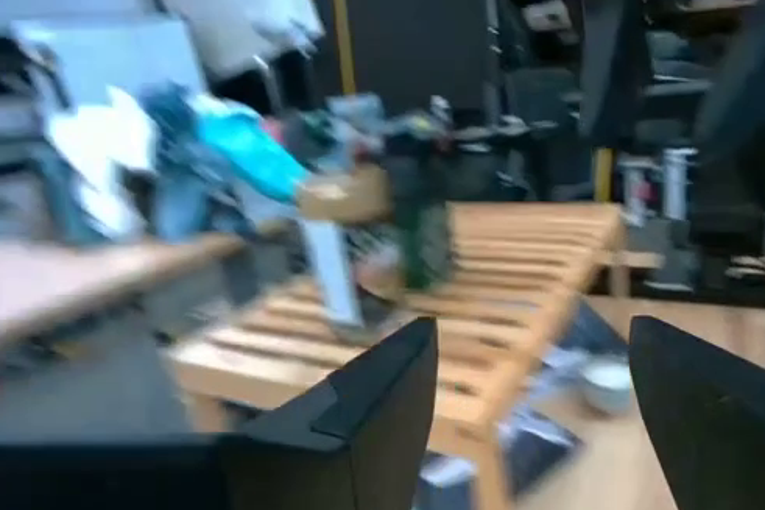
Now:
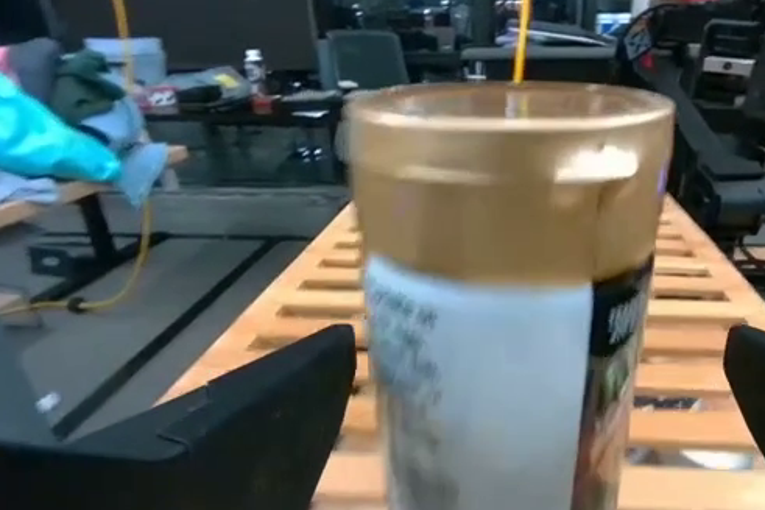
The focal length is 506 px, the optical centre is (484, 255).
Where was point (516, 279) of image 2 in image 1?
[324, 218]
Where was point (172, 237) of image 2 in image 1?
hidden
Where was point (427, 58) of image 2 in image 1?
hidden
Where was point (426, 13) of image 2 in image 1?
hidden
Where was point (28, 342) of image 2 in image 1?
hidden
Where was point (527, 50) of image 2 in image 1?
hidden
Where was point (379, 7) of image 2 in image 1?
hidden
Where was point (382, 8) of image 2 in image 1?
hidden
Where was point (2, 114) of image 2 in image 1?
[271, 161]
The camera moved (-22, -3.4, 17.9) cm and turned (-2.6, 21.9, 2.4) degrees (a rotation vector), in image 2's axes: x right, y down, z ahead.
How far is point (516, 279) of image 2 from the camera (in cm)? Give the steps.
In image 1: (324, 218)
Lens distortion: small
Corrected for the turn = (324, 218) rotated by (2.6, -21.9, -2.4) degrees = (64, 196)
Shift in x = 64 - 516 = -452 px
Pixels from centre = 64 - 484 = -420 px
Depth = (focal length * move right - pixels from centre * move ahead) / shift = (506 * (-22) - (-420) * 17.9) / (-452) = (-11132 - (-7518)) / (-452) = -3614 / (-452) = 8.0 cm
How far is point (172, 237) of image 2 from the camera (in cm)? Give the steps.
In image 1: hidden, so can't triangulate
Depth by eye ≈ 256.9 cm
